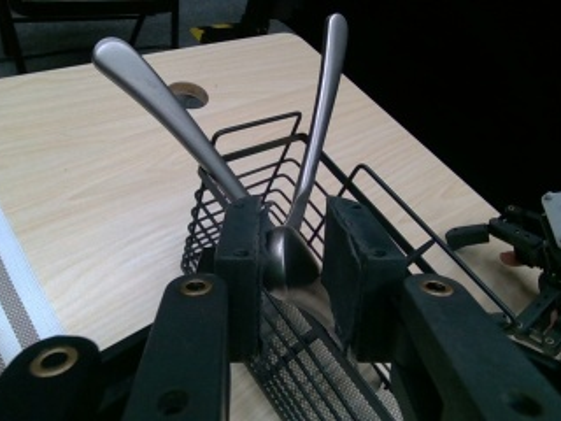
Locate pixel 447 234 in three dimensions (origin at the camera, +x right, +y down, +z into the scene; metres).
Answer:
(0.171, 0.024, 0.397)

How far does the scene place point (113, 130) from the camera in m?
0.371

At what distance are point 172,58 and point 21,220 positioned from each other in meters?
0.276

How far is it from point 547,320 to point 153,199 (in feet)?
1.159

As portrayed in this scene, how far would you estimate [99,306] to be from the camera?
10.55 inches

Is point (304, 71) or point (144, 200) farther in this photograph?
point (304, 71)

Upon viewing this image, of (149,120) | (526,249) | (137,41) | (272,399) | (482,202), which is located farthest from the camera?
(137,41)

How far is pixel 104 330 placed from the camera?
25.9cm

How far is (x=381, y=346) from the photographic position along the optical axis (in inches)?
3.22

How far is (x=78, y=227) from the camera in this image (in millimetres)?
299

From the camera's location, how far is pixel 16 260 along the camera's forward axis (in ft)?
0.881

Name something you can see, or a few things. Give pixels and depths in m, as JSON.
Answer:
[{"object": "utensil handle", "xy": [312, 160], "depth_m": 0.231}]

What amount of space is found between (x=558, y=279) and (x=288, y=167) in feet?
0.843

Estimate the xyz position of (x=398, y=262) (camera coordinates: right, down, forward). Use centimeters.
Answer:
(2.3, 1.0, 7.6)

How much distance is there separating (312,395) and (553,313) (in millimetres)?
217

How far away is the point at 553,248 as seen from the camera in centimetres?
29.6

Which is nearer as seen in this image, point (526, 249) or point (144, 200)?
point (144, 200)

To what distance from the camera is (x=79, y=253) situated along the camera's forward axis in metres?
0.286
